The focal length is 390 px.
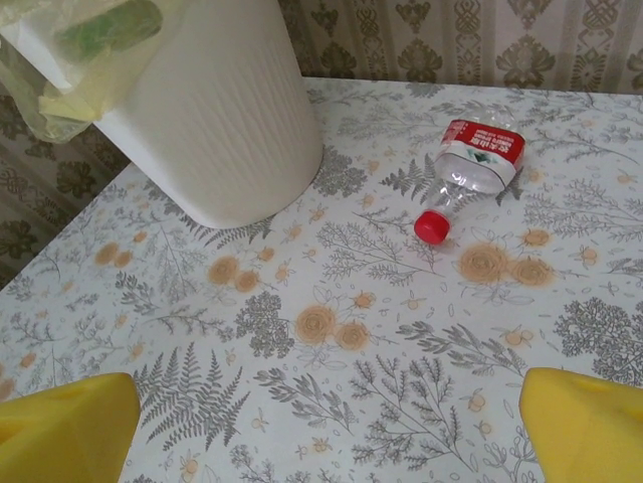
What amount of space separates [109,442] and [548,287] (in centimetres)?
35.3

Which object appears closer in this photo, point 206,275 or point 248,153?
point 248,153

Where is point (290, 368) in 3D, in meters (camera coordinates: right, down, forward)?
(-0.032, 0.120, 0.370)

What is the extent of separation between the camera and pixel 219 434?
0.35 m

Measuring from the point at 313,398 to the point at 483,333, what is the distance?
158 mm

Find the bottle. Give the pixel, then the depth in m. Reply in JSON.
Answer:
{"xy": [472, 166], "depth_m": 0.393}

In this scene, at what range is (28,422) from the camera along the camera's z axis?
6.9 centimetres

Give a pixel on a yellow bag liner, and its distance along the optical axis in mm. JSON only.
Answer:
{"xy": [60, 71], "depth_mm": 327}

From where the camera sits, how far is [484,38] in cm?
49.7

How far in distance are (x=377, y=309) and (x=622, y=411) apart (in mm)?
312

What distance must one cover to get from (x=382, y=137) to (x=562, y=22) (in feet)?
0.78

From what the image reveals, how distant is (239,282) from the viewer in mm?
455

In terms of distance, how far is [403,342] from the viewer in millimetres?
351

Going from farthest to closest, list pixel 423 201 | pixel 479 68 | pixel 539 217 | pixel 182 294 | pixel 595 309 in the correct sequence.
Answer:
pixel 479 68, pixel 182 294, pixel 423 201, pixel 539 217, pixel 595 309

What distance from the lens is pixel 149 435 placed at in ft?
1.23

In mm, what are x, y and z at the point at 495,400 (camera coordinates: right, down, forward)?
(132, 123, 300)

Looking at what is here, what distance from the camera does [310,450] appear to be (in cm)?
32.1

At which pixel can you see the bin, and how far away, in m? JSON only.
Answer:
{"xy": [221, 121], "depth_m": 0.384}

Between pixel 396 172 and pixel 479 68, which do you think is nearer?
pixel 396 172

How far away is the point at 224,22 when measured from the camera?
33.3cm
